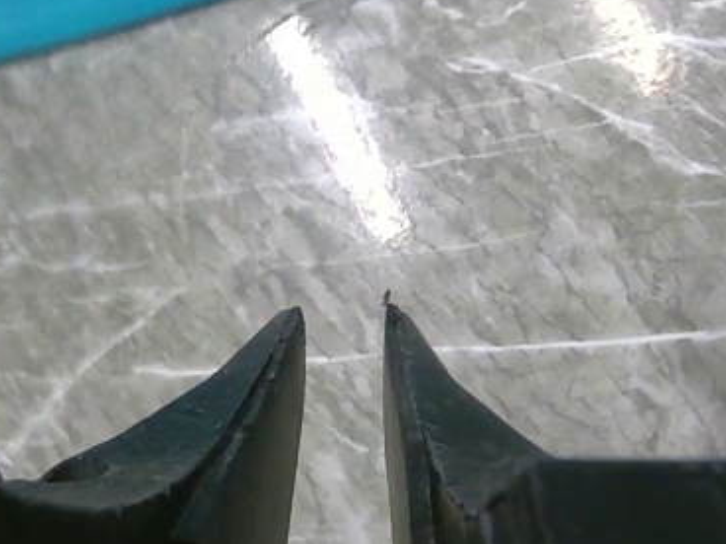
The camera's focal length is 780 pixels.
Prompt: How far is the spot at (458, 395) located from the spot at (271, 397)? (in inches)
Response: The distance is about 1.2 inches.

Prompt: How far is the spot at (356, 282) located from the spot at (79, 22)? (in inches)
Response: The distance is about 7.1 inches.

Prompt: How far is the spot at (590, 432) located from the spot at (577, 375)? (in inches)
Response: The distance is about 0.8 inches.

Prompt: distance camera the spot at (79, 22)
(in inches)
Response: About 14.1 inches from the camera.

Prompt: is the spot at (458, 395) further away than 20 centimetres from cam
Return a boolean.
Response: False

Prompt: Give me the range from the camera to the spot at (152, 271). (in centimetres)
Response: Roughly 35.9 centimetres from the viewpoint.

